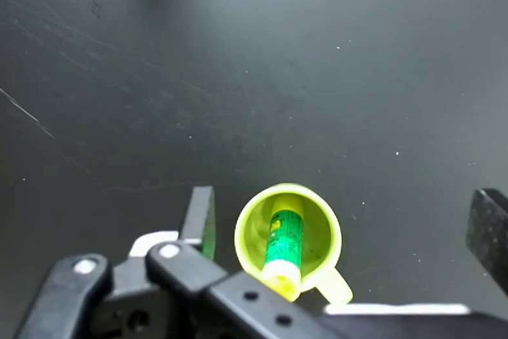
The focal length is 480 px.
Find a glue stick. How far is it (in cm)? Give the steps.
Location: (282, 257)
Endpoints: (266, 246), (300, 247)
Size in pixels = √((300 - 266)² + (247 - 246)²) = 34 px
Real size ≈ 2.7 cm
Distance = focal length × real size / size in pixels = 480 × 2.7 / 34 = 38.1 cm
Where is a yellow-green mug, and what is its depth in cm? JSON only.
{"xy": [323, 278], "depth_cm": 39.4}
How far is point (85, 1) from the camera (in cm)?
49.9
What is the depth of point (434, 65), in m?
0.472
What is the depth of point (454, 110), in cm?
46.9
